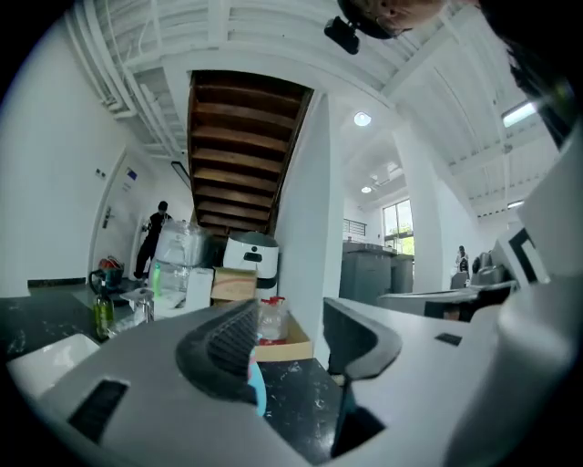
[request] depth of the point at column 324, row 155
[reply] About 85.2 centimeters from the camera.
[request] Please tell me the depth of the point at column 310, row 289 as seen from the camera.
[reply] The point at column 310, row 289 sits about 74.5 centimeters away.
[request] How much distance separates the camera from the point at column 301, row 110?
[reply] Looks like 115.8 centimeters.
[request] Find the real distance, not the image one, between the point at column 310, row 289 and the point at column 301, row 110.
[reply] I get 165.2 centimeters.
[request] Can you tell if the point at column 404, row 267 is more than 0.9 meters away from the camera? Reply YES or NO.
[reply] YES
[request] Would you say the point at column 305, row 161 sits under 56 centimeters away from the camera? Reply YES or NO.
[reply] NO
